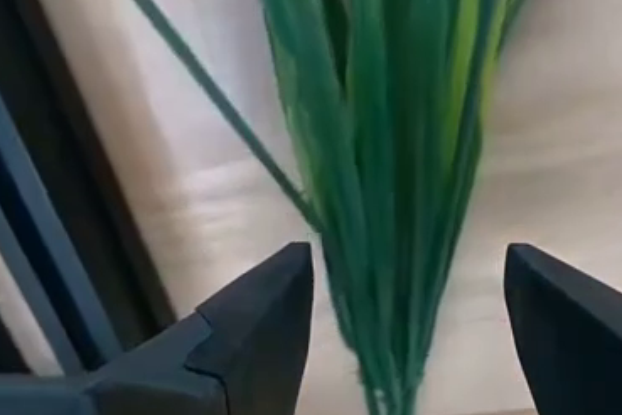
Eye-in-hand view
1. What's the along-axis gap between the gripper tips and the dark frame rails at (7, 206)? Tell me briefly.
I'd say 17 mm.
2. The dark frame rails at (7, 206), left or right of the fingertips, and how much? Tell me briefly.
Estimate: 92 mm left.
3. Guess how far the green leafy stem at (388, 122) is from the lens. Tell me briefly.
It's roughly 103 mm from the lens.
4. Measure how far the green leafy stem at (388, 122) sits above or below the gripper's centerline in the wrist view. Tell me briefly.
Jog 30 mm up.
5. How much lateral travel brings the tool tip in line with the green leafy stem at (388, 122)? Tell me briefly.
Probably 6 mm left.
